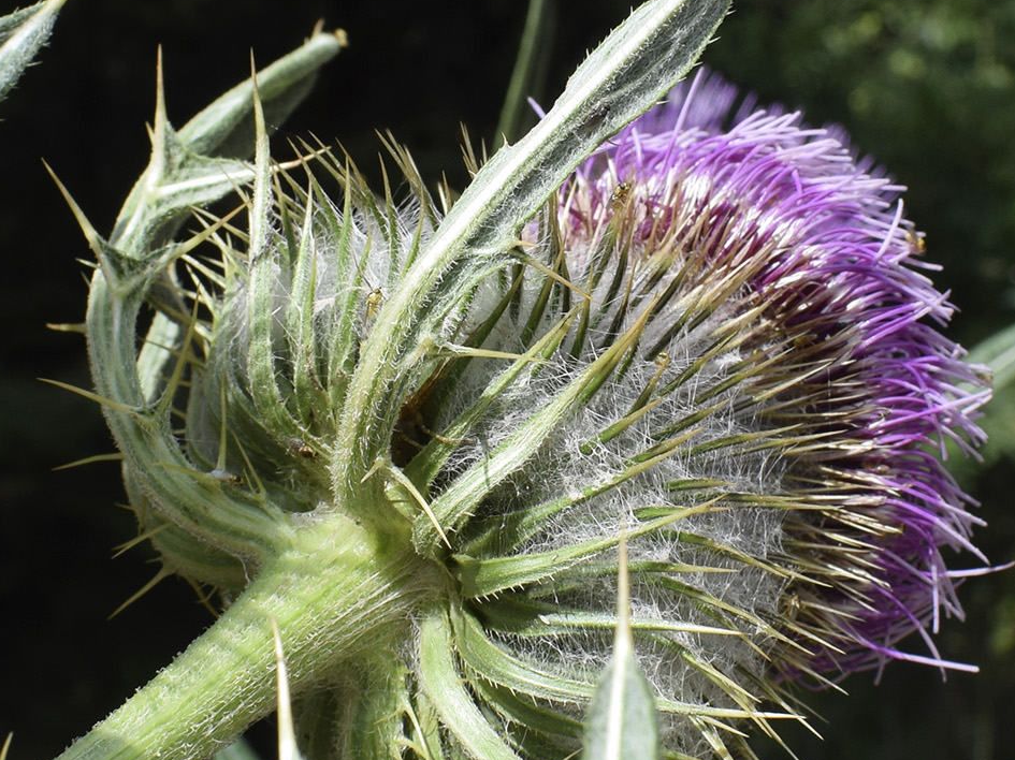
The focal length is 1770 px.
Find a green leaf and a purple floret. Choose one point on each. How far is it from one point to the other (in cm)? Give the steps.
Green leaf: pixel (533, 180), depth ≈ 10.0 cm
Purple floret: pixel (823, 351), depth ≈ 12.9 cm
Offset across the image ≈ 2.2 cm
Depth offset = 12.9 − 10.0 = 2.9 cm
Distance = √(offset across the image² + depth offset²) = √(2.2² + 2.9²) = 3.6 cm
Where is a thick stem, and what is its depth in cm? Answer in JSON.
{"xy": [214, 691], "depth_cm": 10.5}
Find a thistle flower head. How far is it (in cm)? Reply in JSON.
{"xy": [583, 442], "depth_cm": 11.3}
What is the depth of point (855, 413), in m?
0.127
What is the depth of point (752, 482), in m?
0.122
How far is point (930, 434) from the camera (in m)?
0.134
